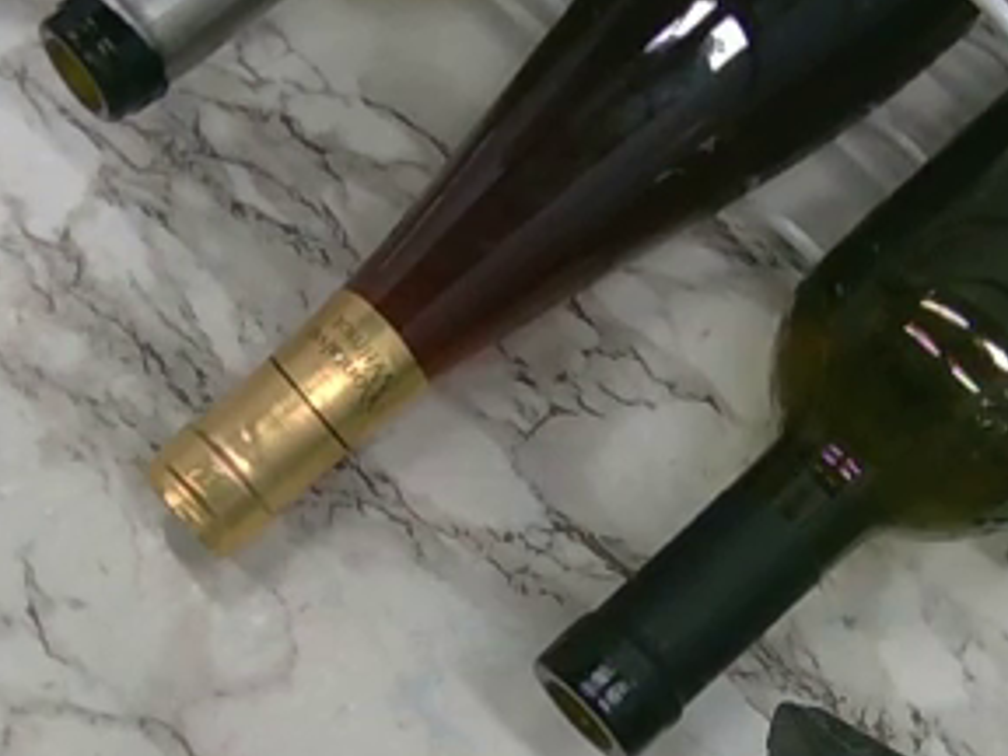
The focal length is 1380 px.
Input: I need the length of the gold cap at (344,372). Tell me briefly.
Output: 62 mm or so.
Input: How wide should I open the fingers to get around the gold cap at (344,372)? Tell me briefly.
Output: 27 mm
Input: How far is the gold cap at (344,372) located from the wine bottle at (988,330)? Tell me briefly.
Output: My estimate is 135 mm.
